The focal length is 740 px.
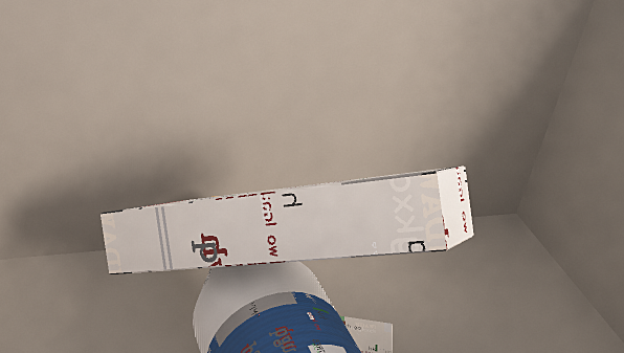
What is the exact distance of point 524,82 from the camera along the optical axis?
570 millimetres

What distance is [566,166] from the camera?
1.918ft

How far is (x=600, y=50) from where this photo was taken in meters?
0.542

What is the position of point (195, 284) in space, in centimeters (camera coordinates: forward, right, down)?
(52.6, -8.3, 7.7)

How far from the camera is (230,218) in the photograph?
1.211 ft

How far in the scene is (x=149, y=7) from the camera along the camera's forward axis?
450 millimetres

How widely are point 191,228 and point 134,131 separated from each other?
139 millimetres

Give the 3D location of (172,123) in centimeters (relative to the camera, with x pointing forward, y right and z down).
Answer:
(49.9, -9.3, -3.6)

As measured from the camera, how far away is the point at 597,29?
54.4 cm

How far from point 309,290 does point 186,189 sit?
0.180 metres

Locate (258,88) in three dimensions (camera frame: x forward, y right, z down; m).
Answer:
(0.504, -0.036, -0.059)

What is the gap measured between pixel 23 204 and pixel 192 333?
0.143 metres

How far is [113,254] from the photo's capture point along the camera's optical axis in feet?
1.330

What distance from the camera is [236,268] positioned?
0.397 meters

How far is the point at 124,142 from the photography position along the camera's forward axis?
0.497 m
